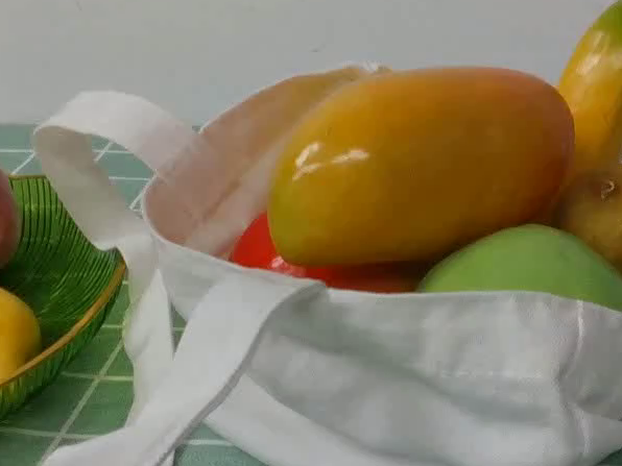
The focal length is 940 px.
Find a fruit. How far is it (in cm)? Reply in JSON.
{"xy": [423, 158], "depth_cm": 28.6}
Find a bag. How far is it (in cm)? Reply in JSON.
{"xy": [437, 403], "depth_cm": 28.3}
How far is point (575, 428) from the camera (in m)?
0.278
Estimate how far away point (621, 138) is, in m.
0.364
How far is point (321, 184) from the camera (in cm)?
28.6
